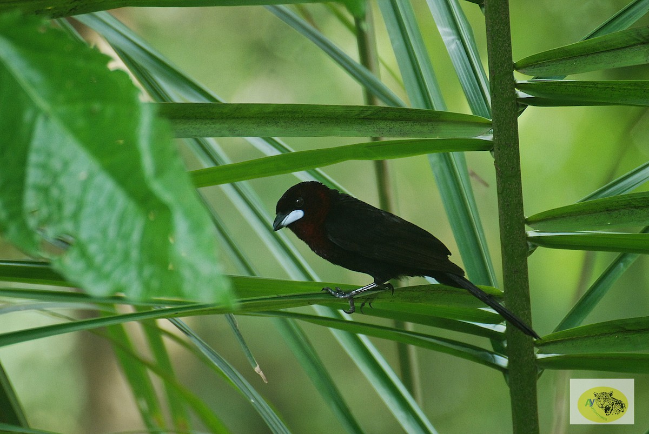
i need the depth for the black bird located at (372, 243)
A: 6.7 inches B: 14.5 inches
B
From this vantage point, how far off is pixel (397, 144)?
A: 2.8 inches B: 10.2 inches C: 5.4 inches
B
I need to know which of pixel (187, 234) and pixel (467, 248) is farther from the camera.
A: pixel (467, 248) B: pixel (187, 234)
A
Estimate how far pixel (467, 248) lies from the black bird located at (372, 243) in the physical scene.
A: 2.6 inches B: 4.5 inches
A
From pixel (187, 234), how far is pixel (130, 133)?
A: 0.9 inches B: 1.3 inches C: 1.8 inches D: 2.7 inches
A
